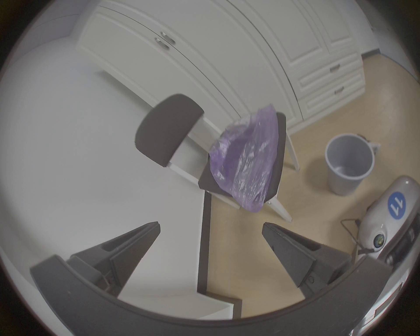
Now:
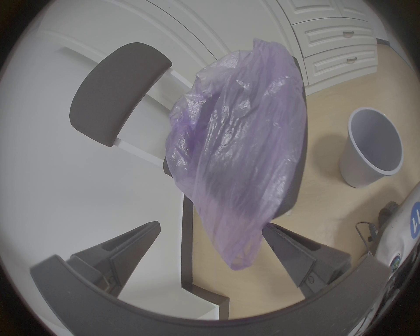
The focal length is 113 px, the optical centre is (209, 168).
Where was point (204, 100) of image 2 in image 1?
[229, 143]
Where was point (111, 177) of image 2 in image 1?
[148, 190]
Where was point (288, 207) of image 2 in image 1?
[273, 194]
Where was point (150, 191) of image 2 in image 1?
[177, 204]
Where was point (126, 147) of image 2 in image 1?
[174, 168]
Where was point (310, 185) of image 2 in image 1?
[305, 198]
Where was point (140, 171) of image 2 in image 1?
[170, 188]
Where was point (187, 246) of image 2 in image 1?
[204, 255]
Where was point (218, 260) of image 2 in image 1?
[232, 266]
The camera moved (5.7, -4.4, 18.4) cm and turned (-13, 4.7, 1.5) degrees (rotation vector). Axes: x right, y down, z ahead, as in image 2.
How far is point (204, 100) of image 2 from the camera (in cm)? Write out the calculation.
In image 1: (229, 143)
Lens distortion: too large to triangulate
Depth by eye ≈ 24.8 cm
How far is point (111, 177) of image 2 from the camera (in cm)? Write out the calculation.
In image 1: (148, 190)
Lens distortion: too large to triangulate
Depth by eye ≈ 46.4 cm
